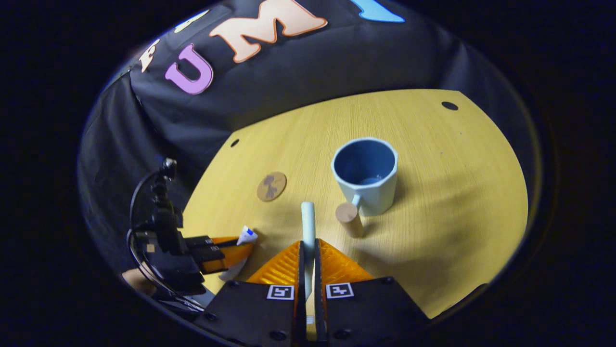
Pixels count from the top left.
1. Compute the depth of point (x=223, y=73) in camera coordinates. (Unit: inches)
16 inches
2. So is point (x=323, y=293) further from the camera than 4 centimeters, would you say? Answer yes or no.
yes
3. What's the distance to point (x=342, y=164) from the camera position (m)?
0.20 meters
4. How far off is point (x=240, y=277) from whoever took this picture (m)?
0.23 meters
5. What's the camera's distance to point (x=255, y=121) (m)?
0.64 meters
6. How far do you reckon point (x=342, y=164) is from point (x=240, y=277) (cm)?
31 centimeters
